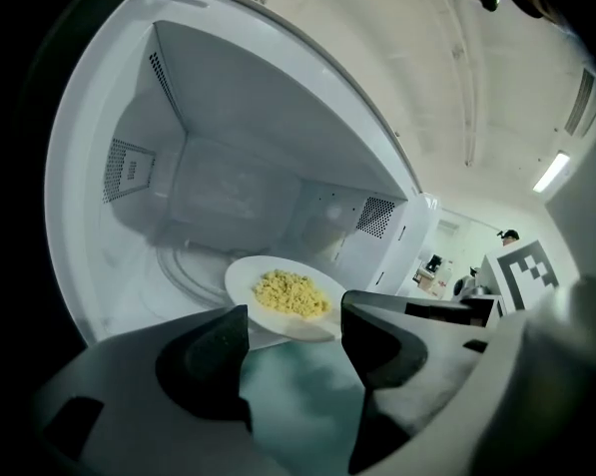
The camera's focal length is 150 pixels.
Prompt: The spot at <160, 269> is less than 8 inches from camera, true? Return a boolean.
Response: True

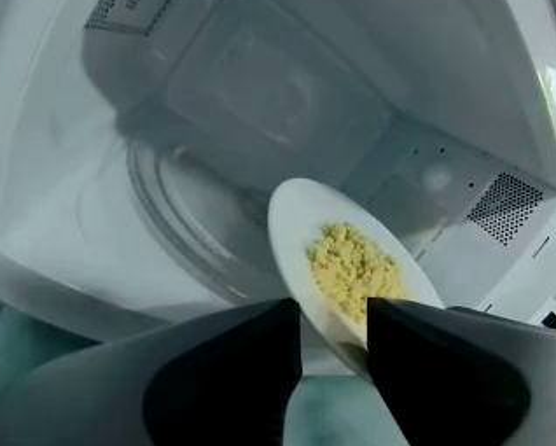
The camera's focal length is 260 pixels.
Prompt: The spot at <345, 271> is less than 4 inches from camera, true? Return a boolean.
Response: False

